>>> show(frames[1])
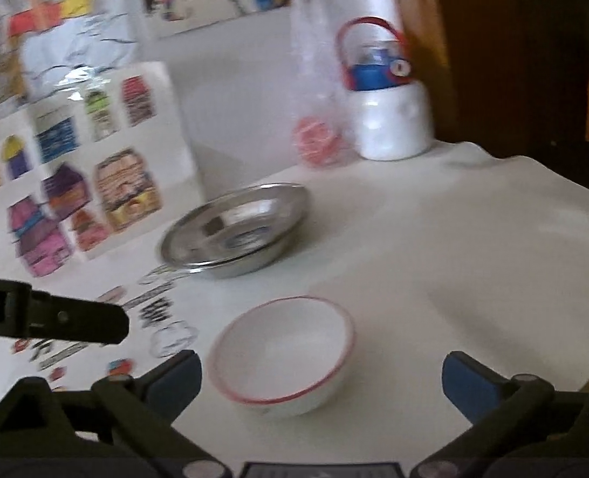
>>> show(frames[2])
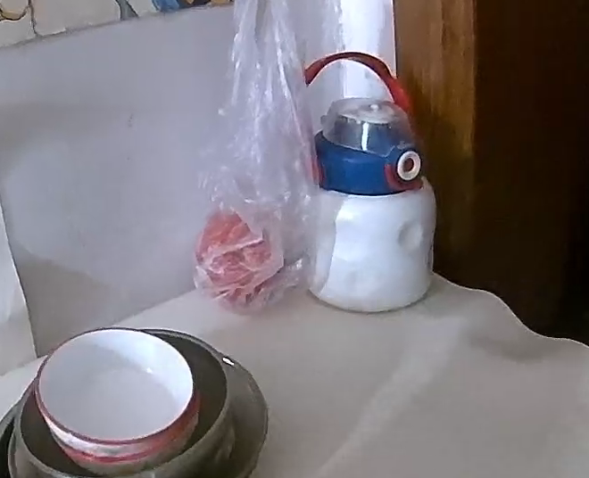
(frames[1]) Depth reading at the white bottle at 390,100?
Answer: around 474 mm
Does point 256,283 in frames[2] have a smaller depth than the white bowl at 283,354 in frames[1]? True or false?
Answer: false
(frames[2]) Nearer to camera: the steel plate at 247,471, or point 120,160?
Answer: the steel plate at 247,471
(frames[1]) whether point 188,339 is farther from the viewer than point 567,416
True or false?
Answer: true
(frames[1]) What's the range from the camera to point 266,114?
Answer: around 561 mm
